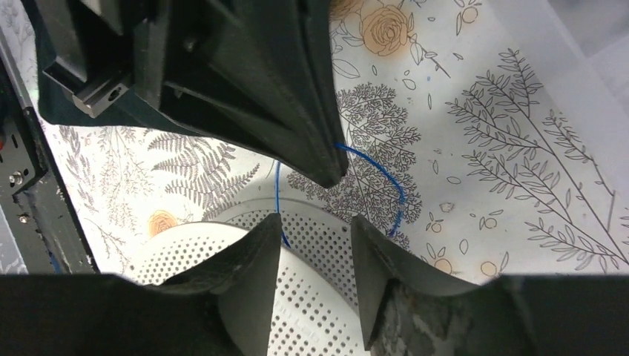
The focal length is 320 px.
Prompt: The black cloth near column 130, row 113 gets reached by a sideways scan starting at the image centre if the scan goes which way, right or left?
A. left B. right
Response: A.

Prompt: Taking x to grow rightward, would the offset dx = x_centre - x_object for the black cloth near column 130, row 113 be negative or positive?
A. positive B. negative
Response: A.

